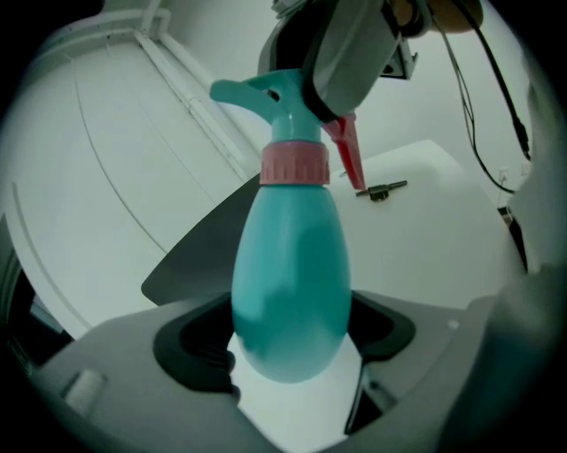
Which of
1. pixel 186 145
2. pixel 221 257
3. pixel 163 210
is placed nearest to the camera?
pixel 221 257

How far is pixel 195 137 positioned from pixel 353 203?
787 millimetres

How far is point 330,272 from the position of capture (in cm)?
6.0

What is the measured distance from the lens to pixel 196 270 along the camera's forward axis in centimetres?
27.2

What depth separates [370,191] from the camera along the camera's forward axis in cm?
36.4

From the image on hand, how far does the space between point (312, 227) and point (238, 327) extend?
74 millimetres

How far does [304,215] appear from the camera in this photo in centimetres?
6.1

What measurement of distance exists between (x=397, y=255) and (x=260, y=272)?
0.891ft

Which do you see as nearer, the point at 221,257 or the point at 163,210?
the point at 221,257

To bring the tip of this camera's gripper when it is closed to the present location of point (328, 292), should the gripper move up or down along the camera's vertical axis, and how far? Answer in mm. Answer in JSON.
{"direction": "up", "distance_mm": 21}

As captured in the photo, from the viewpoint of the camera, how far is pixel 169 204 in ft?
1.435

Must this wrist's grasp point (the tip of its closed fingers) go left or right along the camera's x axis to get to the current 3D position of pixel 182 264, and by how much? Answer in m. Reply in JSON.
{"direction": "left", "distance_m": 0.242}

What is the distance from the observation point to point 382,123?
48.7 cm

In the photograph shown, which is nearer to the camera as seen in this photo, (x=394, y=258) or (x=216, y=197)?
(x=394, y=258)

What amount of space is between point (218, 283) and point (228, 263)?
5.8 cm

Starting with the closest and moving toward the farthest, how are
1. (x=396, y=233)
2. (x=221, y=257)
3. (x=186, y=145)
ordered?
1. (x=396, y=233)
2. (x=221, y=257)
3. (x=186, y=145)

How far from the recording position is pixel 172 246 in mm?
426

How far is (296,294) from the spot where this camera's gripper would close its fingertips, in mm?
59

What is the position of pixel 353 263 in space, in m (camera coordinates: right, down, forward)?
(0.145, 0.082, 0.262)

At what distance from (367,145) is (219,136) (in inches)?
30.05

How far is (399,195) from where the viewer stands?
1.019 feet

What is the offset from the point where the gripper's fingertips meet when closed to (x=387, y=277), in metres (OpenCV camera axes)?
(0.171, 0.039, 0.084)

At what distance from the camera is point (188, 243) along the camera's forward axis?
26.7 cm

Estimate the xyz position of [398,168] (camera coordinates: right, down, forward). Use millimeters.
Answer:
(431, -218, 401)

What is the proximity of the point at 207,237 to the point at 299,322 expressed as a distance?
315mm

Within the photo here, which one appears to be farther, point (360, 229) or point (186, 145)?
point (186, 145)

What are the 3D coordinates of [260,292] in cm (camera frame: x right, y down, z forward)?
(-1.2, 3.3, 6.0)
